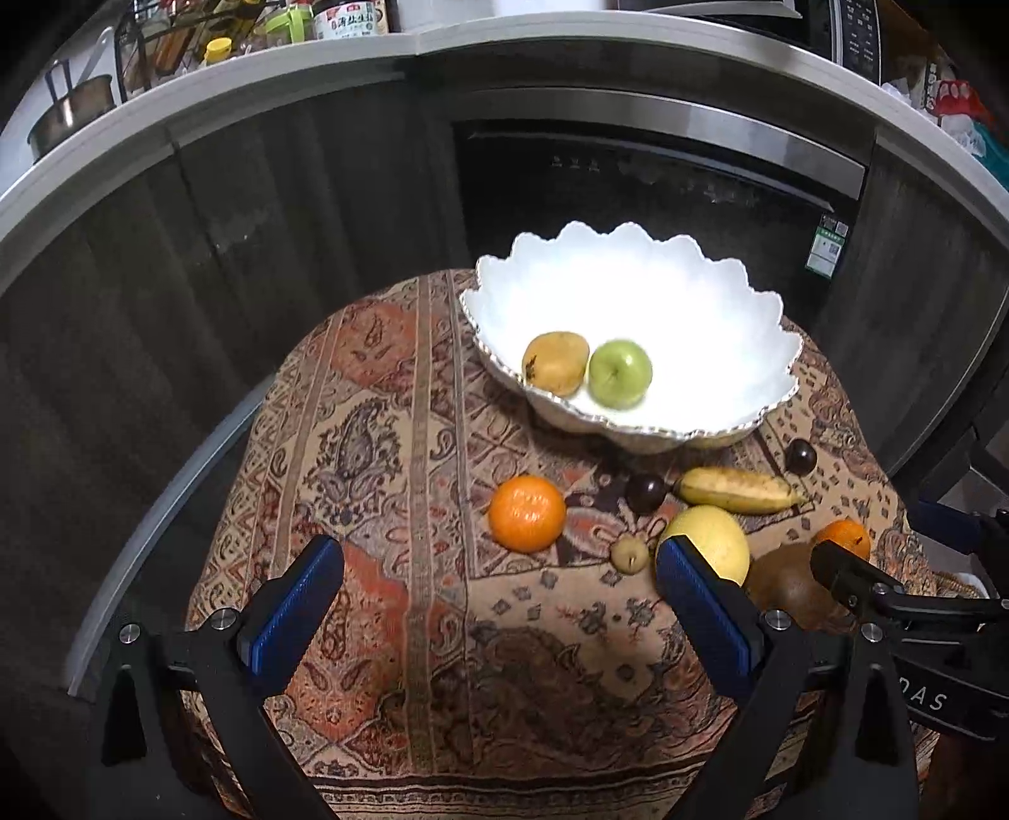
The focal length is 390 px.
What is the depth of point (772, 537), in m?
0.213
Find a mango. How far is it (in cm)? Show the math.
Pixel: (555, 363)
Edges: (523, 355), (586, 369)
Span in the image = √((586 - 523)² + (369 - 355)²) = 65 px
Real span ≈ 4.8 cm
Distance = focal length × real span / span in the image = 390 × 4.8 / 65 = 28.8 cm
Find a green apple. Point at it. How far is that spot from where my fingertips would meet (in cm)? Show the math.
Where the fingertips would meet: pixel (498, 530), depth ≈ 13.1 cm
Green apple: pixel (620, 373), depth ≈ 26.0 cm
Ahead = object depth - fingertip depth = 26.0 - 13.1 = 12.9 cm
Right of the fingertips ≈ 8.5 cm
Down from the fingertips ≈ -7.4 cm
Total distance = √(ahead² + right² + down²) = √(12.9² + 8.5² + (-7.4)²) = 17.1 cm
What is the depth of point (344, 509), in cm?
25.3
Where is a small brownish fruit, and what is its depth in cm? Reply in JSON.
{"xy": [629, 554], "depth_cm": 20.5}
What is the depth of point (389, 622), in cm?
20.2
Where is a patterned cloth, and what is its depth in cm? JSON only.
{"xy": [410, 442], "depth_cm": 28.7}
